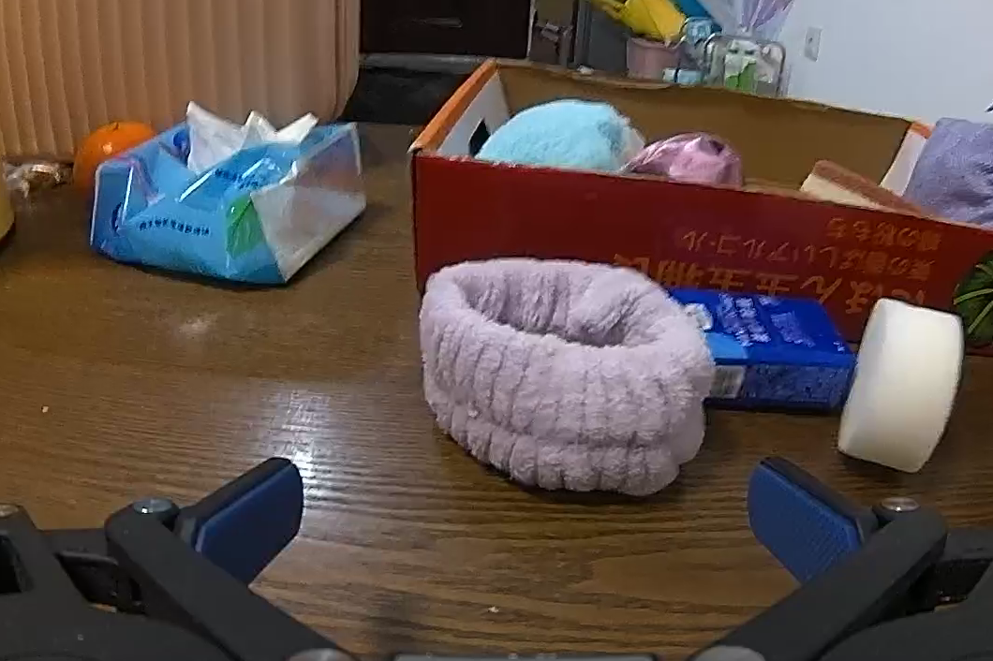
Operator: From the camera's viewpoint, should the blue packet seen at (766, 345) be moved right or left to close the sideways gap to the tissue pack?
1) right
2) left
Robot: 2
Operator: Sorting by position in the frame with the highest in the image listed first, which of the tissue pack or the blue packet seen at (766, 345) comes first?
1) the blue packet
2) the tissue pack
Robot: 2
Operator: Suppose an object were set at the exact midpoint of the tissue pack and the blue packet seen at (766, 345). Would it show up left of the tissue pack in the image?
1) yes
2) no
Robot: 2
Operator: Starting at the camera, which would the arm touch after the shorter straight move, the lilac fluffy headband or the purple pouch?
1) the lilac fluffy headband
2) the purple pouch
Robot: 1
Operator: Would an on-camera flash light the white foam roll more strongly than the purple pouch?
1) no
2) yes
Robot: 2
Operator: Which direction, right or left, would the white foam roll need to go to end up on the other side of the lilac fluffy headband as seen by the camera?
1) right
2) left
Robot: 2
